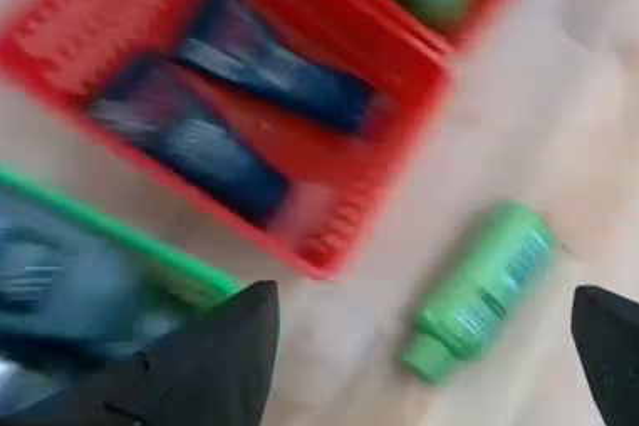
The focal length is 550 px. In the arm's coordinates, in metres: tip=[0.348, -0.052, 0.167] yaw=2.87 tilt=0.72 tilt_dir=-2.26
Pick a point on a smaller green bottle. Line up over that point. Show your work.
Smaller green bottle: at (480, 296)
Going straight down, the gripper lands at: (292, 346)
Gap right in the picture ≈ 0.082 m
Gap up in the picture ≈ 0.023 m
Picture right, in the arm's axes = (cos(yaw), sin(yaw)) = (cos(2.87), sin(2.87)) = (-0.963, 0.268)
Picture up, in the arm's axes = (-sin(yaw), cos(yaw)) = (-0.268, -0.963)
Move = gap right × picture right + gap up × picture up = 0.082 × (-0.963, 0.268) + 0.023 × (-0.268, -0.963) = (-0.085, 0.000) m
Target = tip + move = (0.348, -0.052) + (-0.085, 0.000) = (0.263, -0.052) m
Distance to move = √((-0.085)² + 0.000²) = 0.085 m
Lined up before the move (within 0.02 m)? 0.085 ≥ 0.02, so no
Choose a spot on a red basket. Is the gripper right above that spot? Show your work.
Red basket: at (118, 4)
Going straight down, the gripper lands at: (292, 346)
Gap right in the picture ≈ -0.087 m
Gap up in the picture ≈ 0.139 m
Picture right, in the arm's axes = (cos(yaw), sin(yaw)) = (cos(2.87), sin(2.87)) = (-0.963, 0.268)
Picture up, in the arm's axes = (-sin(yaw), cos(yaw)) = (-0.268, -0.963)
Move = gap right × picture right + gap up × picture up = -0.087 × (-0.963, 0.268) + 0.139 × (-0.268, -0.963) = (0.047, -0.157) m
Target = tip + move = (0.348, -0.052) + (0.047, -0.157) = (0.395, -0.209) m
Distance to move = √(0.047² + (-0.157)²) = 0.164 m
Lined up (within 0.02 m)? 0.164 ≥ 0.02, so no
